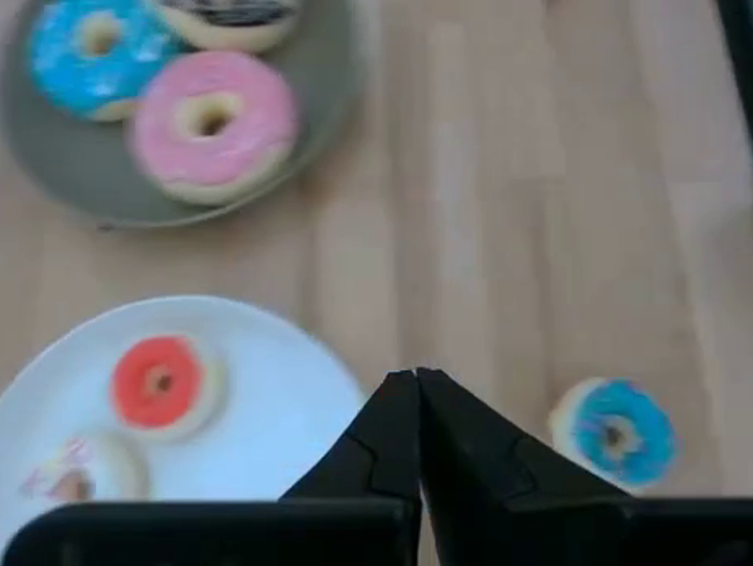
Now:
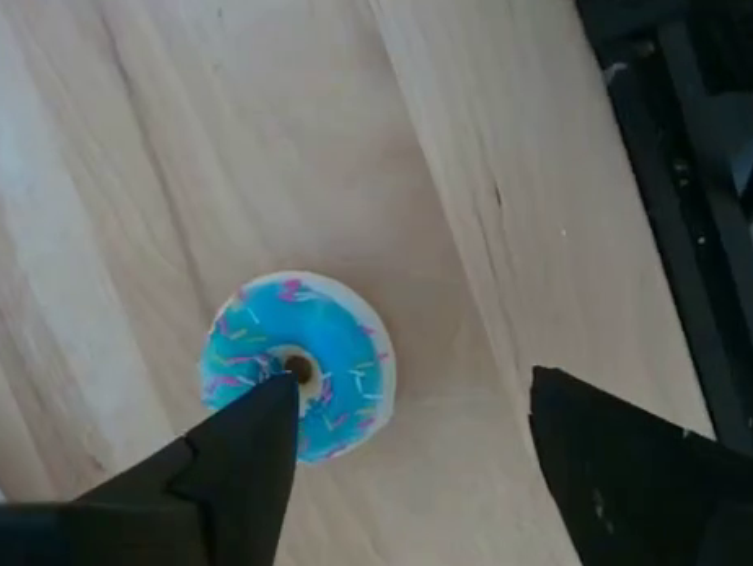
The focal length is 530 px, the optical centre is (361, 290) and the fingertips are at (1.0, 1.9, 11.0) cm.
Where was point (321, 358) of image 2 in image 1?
[643, 428]
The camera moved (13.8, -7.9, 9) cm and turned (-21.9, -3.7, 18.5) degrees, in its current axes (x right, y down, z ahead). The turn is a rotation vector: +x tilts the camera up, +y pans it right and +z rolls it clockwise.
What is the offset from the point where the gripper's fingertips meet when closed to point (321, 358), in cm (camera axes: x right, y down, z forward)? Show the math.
Same point in image 1: (643, 428)
Lens distortion: small
With the camera's turn undone = (643, 428) rotated by (21.9, 3.7, -18.5) degrees = (688, 120)
Parallax in x = 688 - 321 = 367 px
Pixels from centre = 688 - 361 = 327 px
Depth = (focal length · move right - pixels from centre · move ahead) / parallax = (530 · 13.8 - 327 · 9) / 367 = (7314 - 2943) / 367 = 4371 / 367 = 11.9 cm
Right of the camera = (x - centre x) · depth / focal length = (321 - 361) · 11.9 / 530 = -0.9 cm
Down from the camera = (y - centre y) · depth / focal length = (358 - 290) · 11.9 / 530 = 1.5 cm
From the fingertips = (right, down, depth) - fingertips = (-0.9, 1.5, 11.9) - (1.0, 1.9, 11.0) = (-1.9, -0.4, 0.9) cm
Between the fingers? maybe
